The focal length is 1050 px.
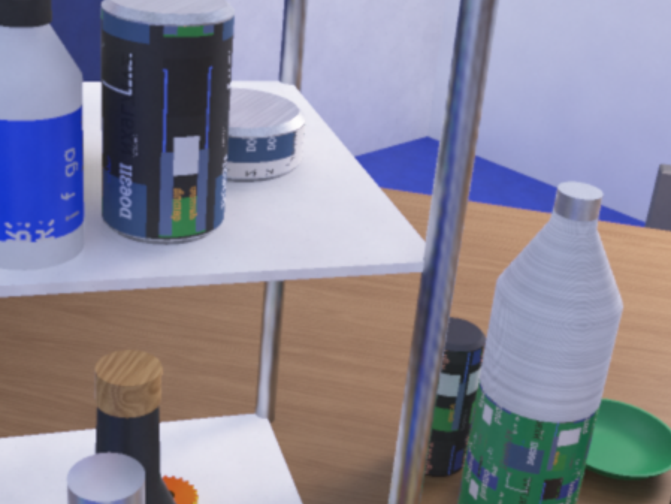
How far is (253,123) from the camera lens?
0.63 metres

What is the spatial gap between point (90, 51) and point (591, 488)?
0.85 m

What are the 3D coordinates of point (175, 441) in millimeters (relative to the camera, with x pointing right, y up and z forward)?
(-139, -165, 914)

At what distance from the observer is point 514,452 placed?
29.46 inches

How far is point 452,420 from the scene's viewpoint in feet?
2.90

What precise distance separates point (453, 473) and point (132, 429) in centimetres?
49.0

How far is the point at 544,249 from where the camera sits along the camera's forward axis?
708mm

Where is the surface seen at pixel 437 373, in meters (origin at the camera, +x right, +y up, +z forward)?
(0.056, -0.067, 0.584)

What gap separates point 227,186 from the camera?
0.63 meters

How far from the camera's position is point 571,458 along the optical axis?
2.468 feet

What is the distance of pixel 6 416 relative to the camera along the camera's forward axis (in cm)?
93.5

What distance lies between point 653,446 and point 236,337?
0.42m

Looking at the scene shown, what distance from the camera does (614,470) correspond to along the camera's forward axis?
94.1cm
